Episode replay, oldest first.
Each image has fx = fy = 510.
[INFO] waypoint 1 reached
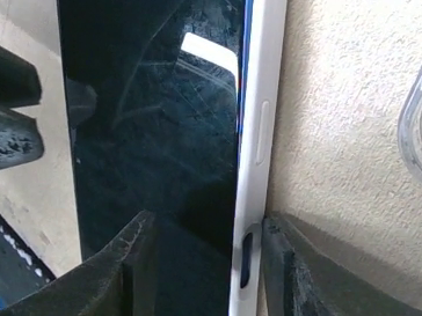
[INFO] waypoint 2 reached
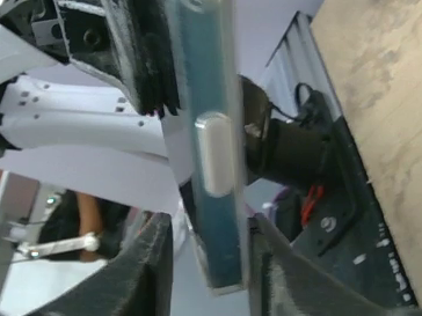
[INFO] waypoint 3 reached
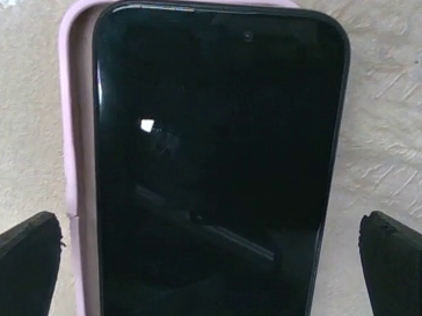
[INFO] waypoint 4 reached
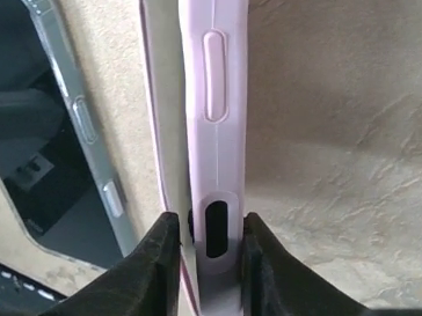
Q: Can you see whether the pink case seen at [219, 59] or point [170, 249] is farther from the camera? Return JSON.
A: {"estimate": "point [170, 249]"}
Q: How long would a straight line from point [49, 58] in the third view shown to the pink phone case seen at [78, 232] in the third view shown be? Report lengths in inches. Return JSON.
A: {"estimate_in": 2.2}
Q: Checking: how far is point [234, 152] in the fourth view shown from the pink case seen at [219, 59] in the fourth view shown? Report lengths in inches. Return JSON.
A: {"estimate_in": 0.8}
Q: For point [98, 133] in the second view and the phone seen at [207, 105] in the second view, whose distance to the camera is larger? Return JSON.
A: {"estimate": "point [98, 133] in the second view"}
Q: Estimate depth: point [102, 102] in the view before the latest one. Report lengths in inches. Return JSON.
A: {"estimate_in": 5.5}
